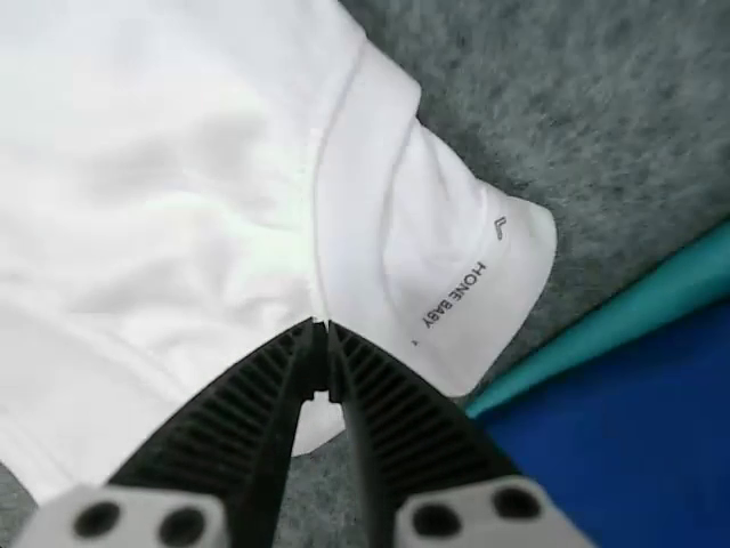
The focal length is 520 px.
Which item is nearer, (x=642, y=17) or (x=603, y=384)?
(x=642, y=17)

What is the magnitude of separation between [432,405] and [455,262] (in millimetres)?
51

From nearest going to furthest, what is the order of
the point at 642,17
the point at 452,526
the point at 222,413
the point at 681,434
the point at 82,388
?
the point at 452,526 < the point at 222,413 < the point at 642,17 < the point at 681,434 < the point at 82,388

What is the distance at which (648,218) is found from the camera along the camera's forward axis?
0.478ft

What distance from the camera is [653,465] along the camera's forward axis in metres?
0.148

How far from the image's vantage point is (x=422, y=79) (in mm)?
131

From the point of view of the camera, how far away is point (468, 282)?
0.144 m

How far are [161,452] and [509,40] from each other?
0.383ft

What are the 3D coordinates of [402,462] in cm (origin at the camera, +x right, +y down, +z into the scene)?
(0.7, 3.3, 8.8)

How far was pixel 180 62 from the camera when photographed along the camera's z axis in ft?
0.414

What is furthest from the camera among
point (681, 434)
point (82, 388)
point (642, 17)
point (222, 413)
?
point (82, 388)

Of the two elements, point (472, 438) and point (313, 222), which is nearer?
point (472, 438)

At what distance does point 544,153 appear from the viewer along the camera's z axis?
0.138m

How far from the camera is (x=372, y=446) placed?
92 mm

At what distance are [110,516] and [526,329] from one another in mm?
129

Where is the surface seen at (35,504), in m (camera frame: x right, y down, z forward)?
(-0.137, 0.101, 0.219)

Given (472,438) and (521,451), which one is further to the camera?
(521,451)

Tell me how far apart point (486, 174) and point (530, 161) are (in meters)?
0.012

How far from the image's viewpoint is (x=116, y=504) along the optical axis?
2.92 inches

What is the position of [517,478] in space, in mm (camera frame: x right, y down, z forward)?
(25, 33, 81)

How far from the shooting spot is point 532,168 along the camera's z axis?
140 millimetres

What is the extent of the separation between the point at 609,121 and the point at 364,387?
0.304 feet

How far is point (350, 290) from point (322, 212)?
0.023 m
